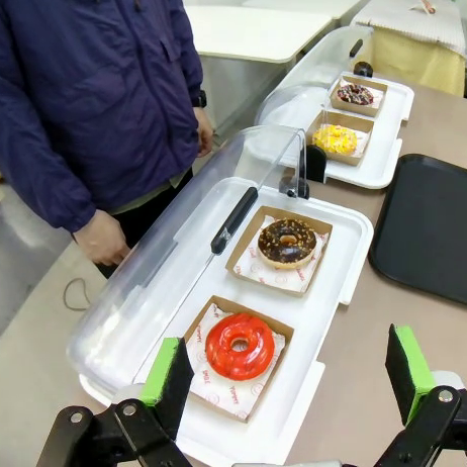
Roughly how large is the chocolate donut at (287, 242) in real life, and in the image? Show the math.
Physical size ≈ 9.1 cm
Endpoints: (258, 243), (315, 243)
Size in pixels = 315 − 258 = 57 px
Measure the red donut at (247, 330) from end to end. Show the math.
Physical size ≈ 8.8 cm
Endpoints: (206, 347), (274, 347)
Size in pixels = 274 − 206 = 68 px
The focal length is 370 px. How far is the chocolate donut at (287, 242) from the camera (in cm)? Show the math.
Distance from the camera = focal length × physical size ÷ size in pixels = 370 × 9.1 ÷ 57 = 59.1 cm
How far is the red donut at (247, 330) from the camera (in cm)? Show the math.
Distance from the camera = focal length × physical size ÷ size in pixels = 370 × 8.8 ÷ 68 = 47.9 cm
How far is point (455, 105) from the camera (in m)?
0.907
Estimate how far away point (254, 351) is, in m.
0.453
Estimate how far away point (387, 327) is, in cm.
50.6
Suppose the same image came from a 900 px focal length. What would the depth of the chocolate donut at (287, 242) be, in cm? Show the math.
Distance from the camera = focal length × physical size ÷ size in pixels = 900 × 9.1 ÷ 57 = 143.7 cm
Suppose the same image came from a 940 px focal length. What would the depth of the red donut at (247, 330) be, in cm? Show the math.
Distance from the camera = focal length × physical size ÷ size in pixels = 940 × 8.8 ÷ 68 = 121.6 cm
